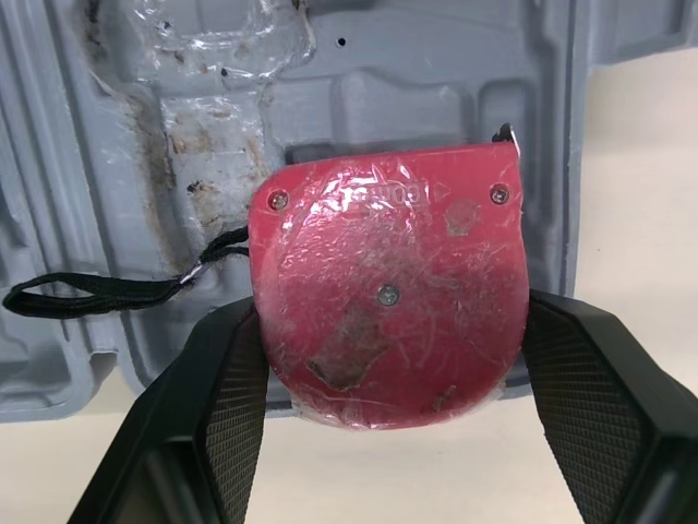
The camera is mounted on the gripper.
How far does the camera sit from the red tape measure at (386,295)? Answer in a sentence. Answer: The distance between the lens and the red tape measure at (386,295) is 3.4 inches.
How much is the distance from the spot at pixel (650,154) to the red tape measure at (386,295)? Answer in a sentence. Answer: The vector from the spot at pixel (650,154) to the red tape measure at (386,295) has a length of 3.6 inches.
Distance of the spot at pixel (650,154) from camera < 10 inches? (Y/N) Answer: Y
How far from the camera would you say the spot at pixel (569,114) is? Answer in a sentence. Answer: From the viewpoint of this photo, the spot at pixel (569,114) is 4.0 inches away.
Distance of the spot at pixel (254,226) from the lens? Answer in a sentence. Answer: The spot at pixel (254,226) has a depth from the camera of 3.5 inches.
